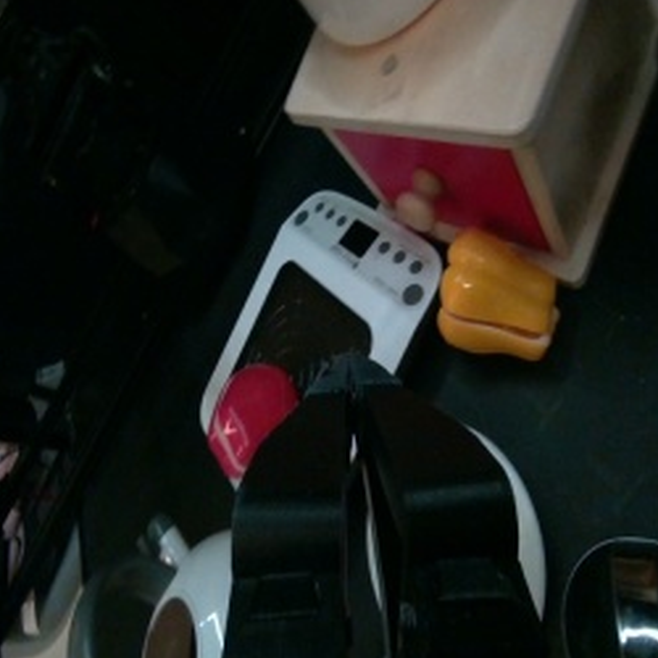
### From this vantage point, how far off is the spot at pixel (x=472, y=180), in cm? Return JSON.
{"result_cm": 21.2}

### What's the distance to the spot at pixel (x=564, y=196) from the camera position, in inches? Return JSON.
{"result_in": 7.7}

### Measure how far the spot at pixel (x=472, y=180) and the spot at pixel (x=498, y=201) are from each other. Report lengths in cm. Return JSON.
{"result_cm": 1.6}

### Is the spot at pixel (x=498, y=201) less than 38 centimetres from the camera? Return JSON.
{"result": true}

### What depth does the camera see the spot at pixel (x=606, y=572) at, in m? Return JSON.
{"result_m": 0.156}

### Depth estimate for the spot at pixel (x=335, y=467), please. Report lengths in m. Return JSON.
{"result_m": 0.080}

